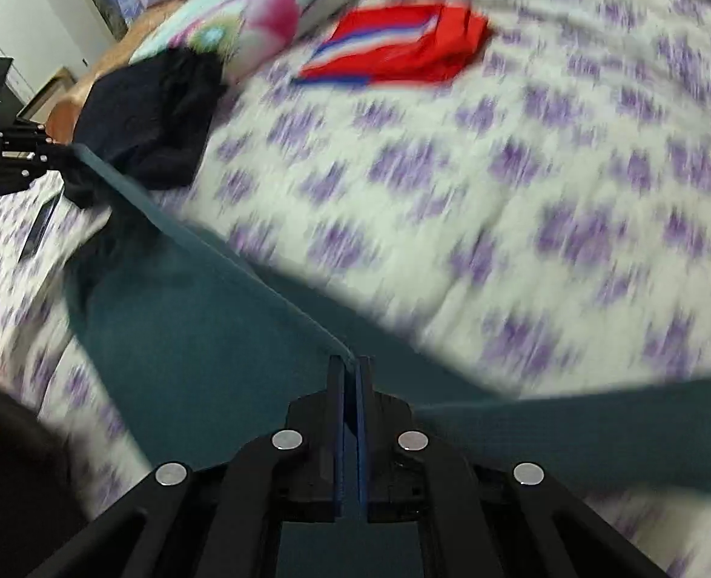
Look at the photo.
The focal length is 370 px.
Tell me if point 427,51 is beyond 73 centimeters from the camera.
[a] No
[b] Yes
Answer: [a]
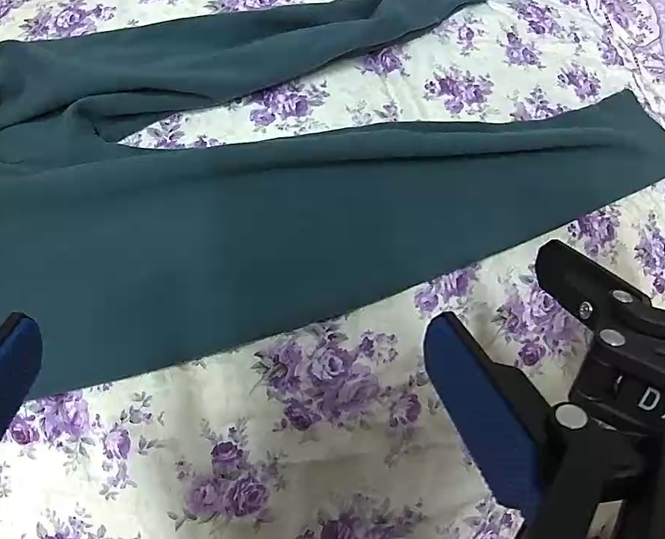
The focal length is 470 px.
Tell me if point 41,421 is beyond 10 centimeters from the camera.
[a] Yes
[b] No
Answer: [a]
